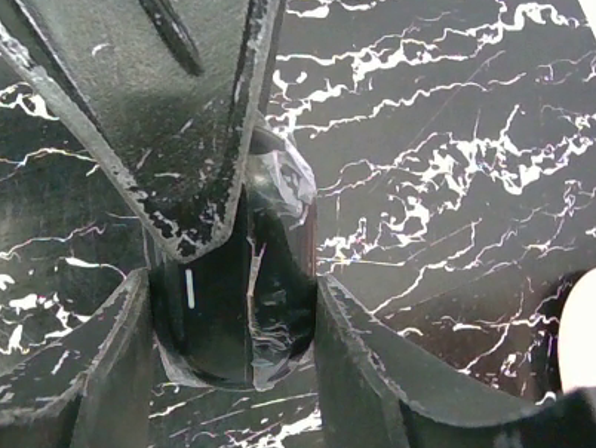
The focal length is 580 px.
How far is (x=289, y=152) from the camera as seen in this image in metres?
0.126

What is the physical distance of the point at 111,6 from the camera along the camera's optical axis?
0.088 m

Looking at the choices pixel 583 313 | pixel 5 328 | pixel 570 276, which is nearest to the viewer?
pixel 5 328

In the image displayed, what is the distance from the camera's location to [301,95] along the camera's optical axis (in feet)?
1.457

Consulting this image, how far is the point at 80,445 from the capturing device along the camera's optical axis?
67mm

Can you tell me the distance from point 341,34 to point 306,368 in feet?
0.875

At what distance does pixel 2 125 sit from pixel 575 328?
0.447 meters

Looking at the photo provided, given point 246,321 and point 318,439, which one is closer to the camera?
point 246,321

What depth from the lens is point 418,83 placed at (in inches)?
19.86

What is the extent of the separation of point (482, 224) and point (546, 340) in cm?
10.9

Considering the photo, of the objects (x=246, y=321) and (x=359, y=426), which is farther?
(x=246, y=321)

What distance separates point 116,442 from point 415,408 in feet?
0.140

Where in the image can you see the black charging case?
(254, 292)

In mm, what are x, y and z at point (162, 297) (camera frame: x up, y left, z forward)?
(-17, 31, 132)

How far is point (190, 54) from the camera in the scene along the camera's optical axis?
92 millimetres

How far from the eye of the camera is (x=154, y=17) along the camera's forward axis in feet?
0.291

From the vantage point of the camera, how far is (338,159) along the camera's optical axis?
1.466ft

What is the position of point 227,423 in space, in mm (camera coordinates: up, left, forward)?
(-124, 44, 361)
